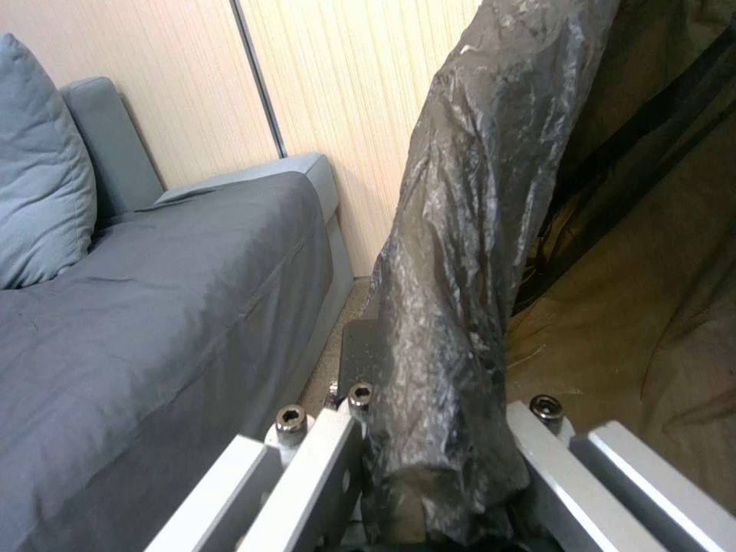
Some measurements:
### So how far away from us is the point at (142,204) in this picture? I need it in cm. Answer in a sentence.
The distance between the lens and the point at (142,204) is 97.5 centimeters.

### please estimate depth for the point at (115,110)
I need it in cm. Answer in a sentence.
From the lens, the point at (115,110) is about 92.8 centimeters away.

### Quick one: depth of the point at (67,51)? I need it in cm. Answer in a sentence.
The camera sees the point at (67,51) at a depth of 91.4 centimeters.

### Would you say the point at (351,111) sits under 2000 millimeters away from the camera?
yes

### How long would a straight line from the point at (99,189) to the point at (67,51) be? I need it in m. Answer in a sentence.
Measured in 3D, the distance from the point at (99,189) to the point at (67,51) is 0.264 meters.

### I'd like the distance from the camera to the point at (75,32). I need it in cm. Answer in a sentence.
Looking through the camera, the point at (75,32) is about 87.2 centimeters away.

